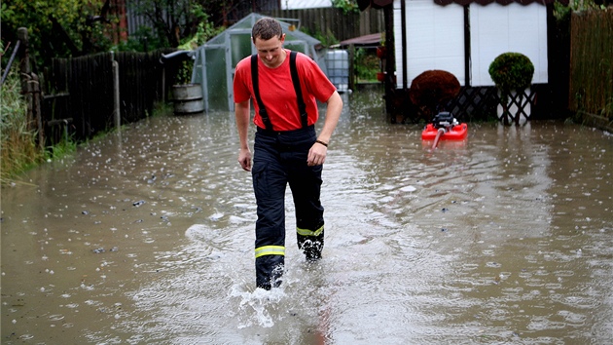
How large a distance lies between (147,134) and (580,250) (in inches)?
432

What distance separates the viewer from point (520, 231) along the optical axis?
721 cm

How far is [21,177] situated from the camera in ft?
35.9

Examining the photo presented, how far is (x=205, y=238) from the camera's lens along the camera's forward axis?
7.50 meters

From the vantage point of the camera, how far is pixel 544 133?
14.0 metres

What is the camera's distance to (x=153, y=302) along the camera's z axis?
5688mm

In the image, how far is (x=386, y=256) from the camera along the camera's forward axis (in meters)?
6.59

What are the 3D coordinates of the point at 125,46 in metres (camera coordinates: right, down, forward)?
(-5.20, -3.61, 24.36)

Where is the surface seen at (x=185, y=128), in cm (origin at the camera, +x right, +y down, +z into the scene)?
(-247, -90, 1738)

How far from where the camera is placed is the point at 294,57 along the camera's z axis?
557cm

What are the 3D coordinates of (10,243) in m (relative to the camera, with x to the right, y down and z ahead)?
(-2.64, 0.63, 7.57)

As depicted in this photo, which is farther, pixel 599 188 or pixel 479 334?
pixel 599 188

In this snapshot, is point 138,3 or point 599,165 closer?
point 599,165

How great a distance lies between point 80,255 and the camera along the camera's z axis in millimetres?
7051

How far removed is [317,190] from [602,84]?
9357 mm

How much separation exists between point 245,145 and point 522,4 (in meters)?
11.7

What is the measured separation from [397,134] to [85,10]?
9.30 meters

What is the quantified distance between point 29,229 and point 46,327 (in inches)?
120

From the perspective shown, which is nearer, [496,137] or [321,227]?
[321,227]

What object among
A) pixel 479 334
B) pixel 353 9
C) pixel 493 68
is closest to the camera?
pixel 479 334

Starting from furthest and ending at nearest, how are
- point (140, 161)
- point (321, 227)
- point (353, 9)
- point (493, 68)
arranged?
1. point (353, 9)
2. point (493, 68)
3. point (140, 161)
4. point (321, 227)

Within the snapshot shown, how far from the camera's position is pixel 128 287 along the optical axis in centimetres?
605

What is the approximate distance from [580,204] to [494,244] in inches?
69.7
